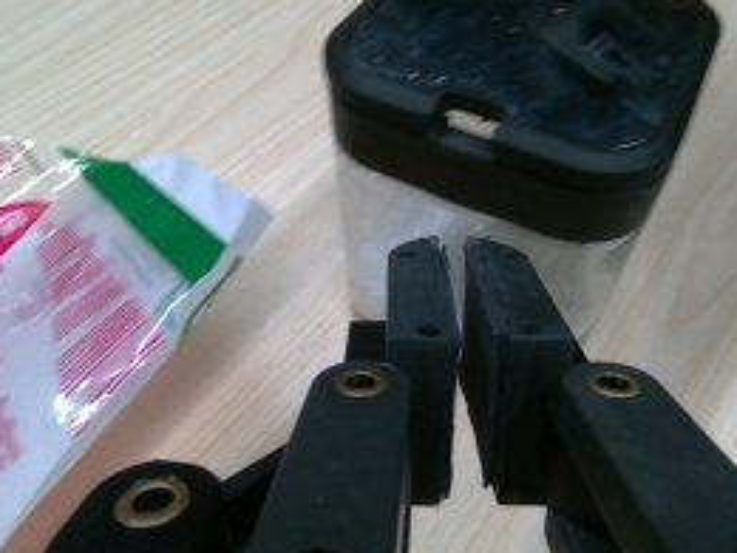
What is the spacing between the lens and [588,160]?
0.346 feet

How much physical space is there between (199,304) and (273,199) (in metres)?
0.104

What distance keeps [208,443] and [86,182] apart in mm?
77

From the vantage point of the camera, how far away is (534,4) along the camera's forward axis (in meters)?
0.133

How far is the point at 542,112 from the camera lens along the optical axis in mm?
112

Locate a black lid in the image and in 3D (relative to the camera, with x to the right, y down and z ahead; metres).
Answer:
(525, 49), at (0.032, -0.046, 0.124)

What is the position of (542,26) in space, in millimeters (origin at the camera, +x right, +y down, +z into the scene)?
(37, -52, 128)

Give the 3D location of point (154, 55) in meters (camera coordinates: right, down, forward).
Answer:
(-0.093, -0.097, 0.278)

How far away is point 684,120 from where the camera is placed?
0.370ft

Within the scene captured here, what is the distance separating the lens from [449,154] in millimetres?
117

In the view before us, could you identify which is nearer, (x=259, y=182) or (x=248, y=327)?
(x=248, y=327)

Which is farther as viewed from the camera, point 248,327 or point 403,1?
point 248,327

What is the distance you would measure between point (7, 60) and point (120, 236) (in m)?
0.180

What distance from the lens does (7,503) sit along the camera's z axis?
0.393ft

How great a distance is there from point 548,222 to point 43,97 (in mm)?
230

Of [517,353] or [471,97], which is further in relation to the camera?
[471,97]

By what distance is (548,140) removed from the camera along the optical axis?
0.108m

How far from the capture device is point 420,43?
0.125 m
